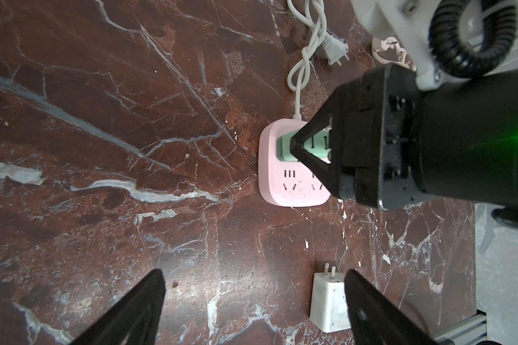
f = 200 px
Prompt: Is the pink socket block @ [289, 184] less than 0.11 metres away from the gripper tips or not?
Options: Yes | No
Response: No

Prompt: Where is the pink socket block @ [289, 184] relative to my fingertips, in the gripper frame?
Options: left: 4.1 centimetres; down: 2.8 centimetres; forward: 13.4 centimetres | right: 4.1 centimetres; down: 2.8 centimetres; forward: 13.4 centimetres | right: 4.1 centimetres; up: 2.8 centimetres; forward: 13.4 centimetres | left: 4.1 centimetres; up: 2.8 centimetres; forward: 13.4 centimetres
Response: right: 4.1 centimetres; down: 2.8 centimetres; forward: 13.4 centimetres

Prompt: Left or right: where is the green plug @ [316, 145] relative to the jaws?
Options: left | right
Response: right

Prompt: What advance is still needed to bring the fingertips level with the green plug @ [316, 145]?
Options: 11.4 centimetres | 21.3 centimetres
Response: 11.4 centimetres

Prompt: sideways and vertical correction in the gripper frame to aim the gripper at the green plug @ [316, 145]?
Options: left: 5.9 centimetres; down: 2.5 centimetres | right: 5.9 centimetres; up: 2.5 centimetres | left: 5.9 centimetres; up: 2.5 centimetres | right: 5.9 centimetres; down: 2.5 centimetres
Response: right: 5.9 centimetres; up: 2.5 centimetres

